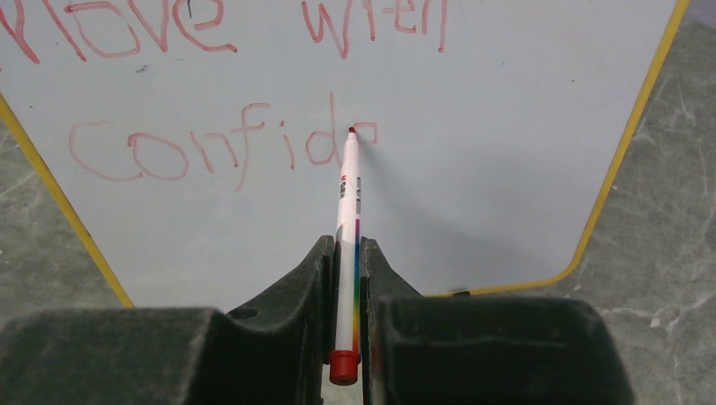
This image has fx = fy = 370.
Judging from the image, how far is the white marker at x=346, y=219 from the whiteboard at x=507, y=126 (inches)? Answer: 4.7
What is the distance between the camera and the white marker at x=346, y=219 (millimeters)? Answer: 148
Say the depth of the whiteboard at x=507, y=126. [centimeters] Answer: 20.9
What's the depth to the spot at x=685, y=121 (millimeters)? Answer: 405
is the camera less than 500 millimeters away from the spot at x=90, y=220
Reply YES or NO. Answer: YES
